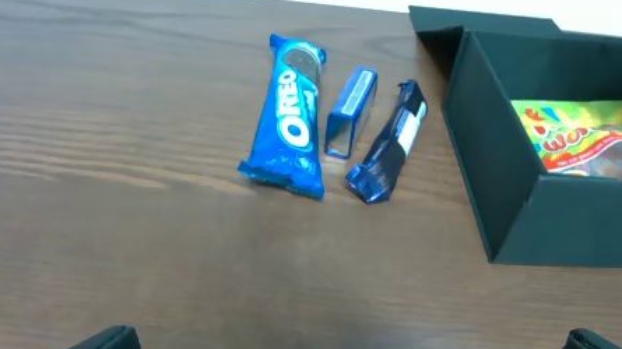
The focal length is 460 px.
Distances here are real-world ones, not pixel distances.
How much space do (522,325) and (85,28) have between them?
495mm

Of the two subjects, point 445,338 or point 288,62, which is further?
point 288,62

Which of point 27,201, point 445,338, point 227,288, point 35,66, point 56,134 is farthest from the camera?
point 35,66

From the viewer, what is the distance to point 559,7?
1.949 ft

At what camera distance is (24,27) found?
0.49 m

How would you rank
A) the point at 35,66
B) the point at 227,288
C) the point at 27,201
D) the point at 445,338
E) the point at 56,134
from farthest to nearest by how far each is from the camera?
the point at 35,66
the point at 56,134
the point at 27,201
the point at 227,288
the point at 445,338

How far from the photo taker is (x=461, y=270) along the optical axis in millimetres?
283

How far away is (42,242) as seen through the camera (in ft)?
0.94

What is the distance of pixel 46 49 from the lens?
46.0 centimetres

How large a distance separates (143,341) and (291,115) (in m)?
0.18

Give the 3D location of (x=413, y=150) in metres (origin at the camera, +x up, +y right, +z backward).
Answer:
(0.020, 0.085, -0.373)

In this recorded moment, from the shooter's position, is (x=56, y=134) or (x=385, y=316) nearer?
(x=385, y=316)

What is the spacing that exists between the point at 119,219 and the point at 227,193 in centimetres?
7.1

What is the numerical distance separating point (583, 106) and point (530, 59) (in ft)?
0.24

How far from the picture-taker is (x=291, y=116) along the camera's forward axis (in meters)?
0.33

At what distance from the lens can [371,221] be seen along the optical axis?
31.2 cm

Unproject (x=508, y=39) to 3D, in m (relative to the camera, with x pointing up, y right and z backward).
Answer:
(0.112, 0.164, -0.369)

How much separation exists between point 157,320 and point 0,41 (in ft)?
1.21

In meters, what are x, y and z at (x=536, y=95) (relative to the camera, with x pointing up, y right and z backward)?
(0.072, 0.205, -0.400)

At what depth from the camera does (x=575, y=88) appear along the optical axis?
0.39 m

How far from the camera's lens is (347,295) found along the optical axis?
0.27 metres

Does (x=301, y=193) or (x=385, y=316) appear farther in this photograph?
(x=301, y=193)
